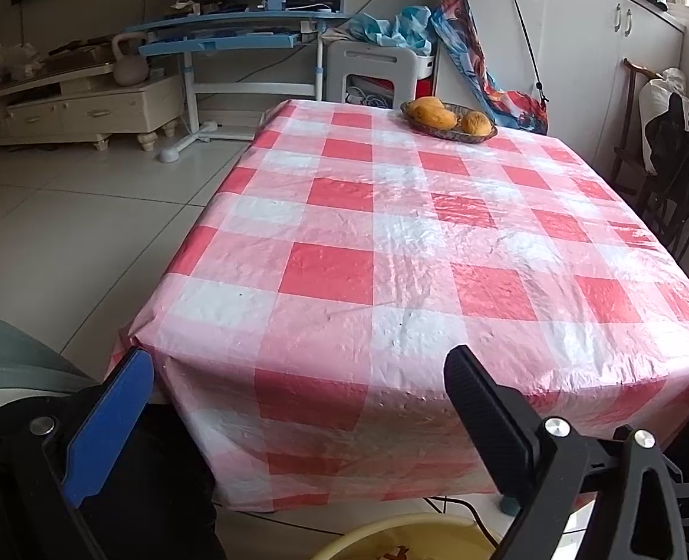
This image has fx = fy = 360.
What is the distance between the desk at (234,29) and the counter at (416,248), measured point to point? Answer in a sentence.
Going straight from the desk at (234,29) to the counter at (416,248) covers 113 centimetres.
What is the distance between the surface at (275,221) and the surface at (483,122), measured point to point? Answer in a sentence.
Going straight from the surface at (275,221) to the surface at (483,122) covers 37 centimetres.
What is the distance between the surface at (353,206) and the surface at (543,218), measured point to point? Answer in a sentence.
Going straight from the surface at (353,206) to the surface at (543,218) covers 20 centimetres.
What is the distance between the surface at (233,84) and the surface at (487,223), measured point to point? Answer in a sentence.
Going straight from the surface at (233,84) to the surface at (487,223) covers 143 centimetres.
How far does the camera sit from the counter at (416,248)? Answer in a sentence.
The range from the camera to the counter at (416,248) is 26 centimetres.
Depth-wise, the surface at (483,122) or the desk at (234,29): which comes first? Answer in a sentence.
In the depth comparison of the surface at (483,122) and the desk at (234,29), the closer one is the surface at (483,122).
